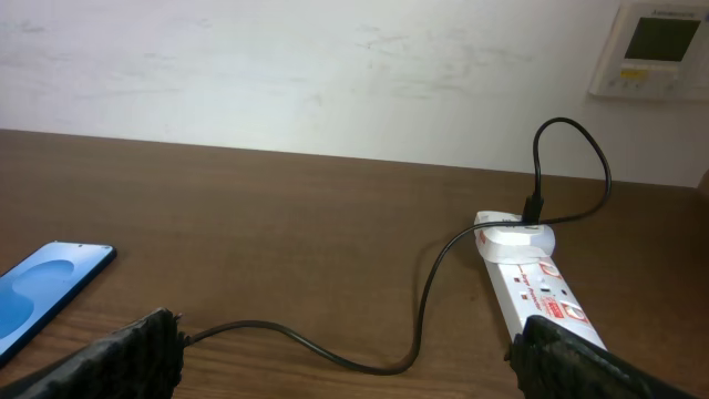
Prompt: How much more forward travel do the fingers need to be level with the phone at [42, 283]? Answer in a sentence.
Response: The remaining forward travel before the fingers are even with the phone at [42, 283] is 7 in.

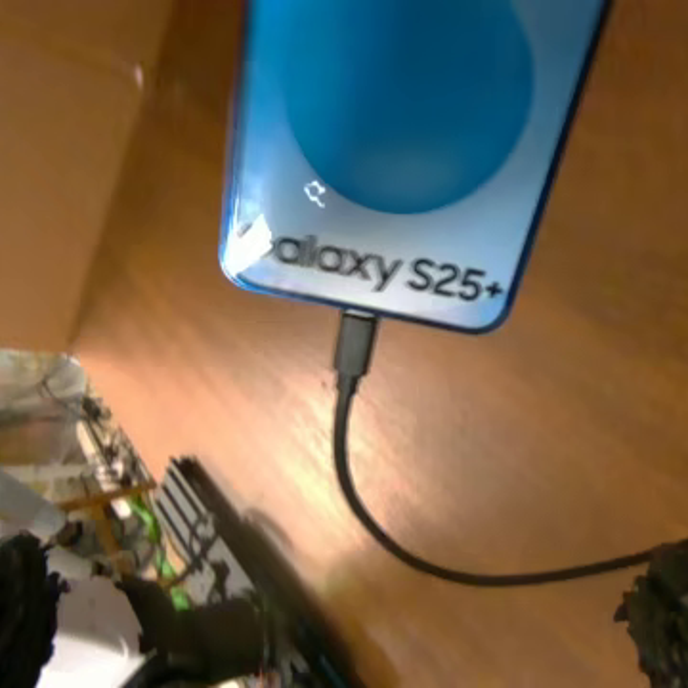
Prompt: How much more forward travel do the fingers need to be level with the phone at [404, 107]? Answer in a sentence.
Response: The remaining forward travel before the fingers are even with the phone at [404, 107] is 3 in.

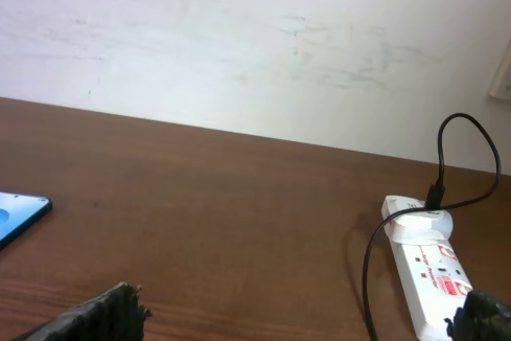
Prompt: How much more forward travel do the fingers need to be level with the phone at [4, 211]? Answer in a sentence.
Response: The remaining forward travel before the fingers are even with the phone at [4, 211] is 9 in.

